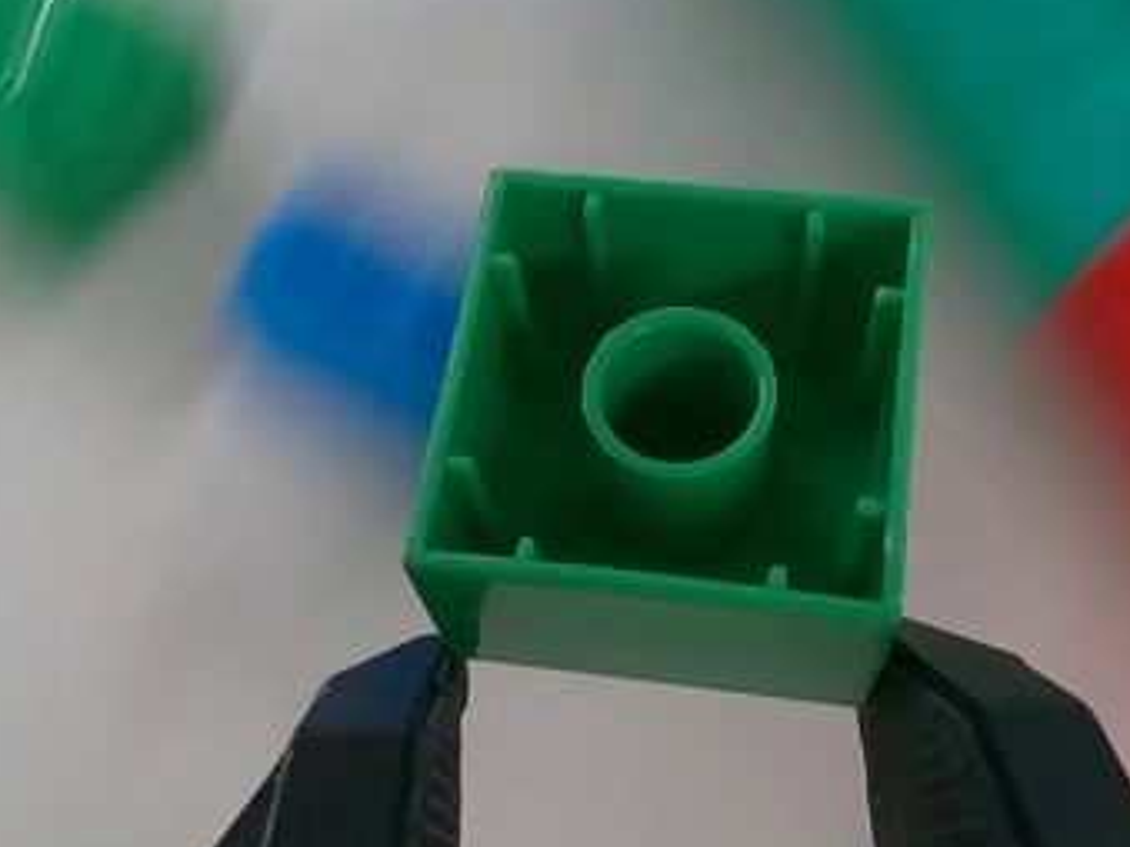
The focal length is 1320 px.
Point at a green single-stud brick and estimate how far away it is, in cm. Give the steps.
Position in the image: (608, 445)
Endpoints: (646, 679), (688, 187)
Size in pixels = √((688 − 646)² + (679 − 187)²) = 494 px
Actual size ≈ 3.5 cm
Depth = focal length × actual size / size in pixels = 1320 × 3.5 / 494 = 9.4 cm
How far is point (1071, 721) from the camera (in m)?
0.07
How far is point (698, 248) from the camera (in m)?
0.09
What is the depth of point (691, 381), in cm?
9.4
